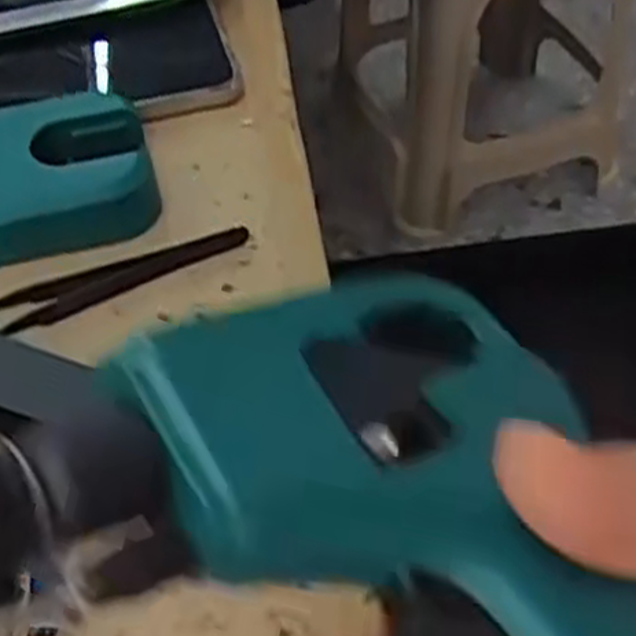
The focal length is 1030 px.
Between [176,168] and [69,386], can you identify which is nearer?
[69,386]

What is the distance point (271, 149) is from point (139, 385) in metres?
0.26

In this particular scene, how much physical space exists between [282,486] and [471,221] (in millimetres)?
1399

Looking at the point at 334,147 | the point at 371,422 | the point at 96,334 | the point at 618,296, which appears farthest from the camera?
the point at 334,147

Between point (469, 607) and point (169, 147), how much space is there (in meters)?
0.28

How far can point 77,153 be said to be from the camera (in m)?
0.41

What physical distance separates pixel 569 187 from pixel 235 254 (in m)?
1.27

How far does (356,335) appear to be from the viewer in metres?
0.20

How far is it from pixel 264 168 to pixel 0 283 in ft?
0.37

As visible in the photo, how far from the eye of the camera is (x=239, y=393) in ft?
0.61

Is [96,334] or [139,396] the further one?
[96,334]

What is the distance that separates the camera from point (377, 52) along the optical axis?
1689 millimetres

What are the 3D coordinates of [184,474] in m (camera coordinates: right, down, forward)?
(-0.023, 0.027, 0.174)

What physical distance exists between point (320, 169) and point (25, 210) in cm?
117.8

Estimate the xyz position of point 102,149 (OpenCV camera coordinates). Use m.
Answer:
(-0.086, -0.067, 0.407)

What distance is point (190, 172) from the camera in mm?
416

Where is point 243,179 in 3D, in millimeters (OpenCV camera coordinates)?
(-30, -55, 411)

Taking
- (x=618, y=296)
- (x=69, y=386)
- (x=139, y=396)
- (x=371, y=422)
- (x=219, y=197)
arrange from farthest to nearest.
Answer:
(x=618, y=296), (x=219, y=197), (x=69, y=386), (x=371, y=422), (x=139, y=396)

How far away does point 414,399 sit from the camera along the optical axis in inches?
7.98

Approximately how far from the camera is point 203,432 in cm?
17.7

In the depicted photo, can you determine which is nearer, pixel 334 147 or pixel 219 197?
pixel 219 197

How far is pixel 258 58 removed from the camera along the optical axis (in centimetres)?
46.1

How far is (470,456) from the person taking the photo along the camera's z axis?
0.628 feet
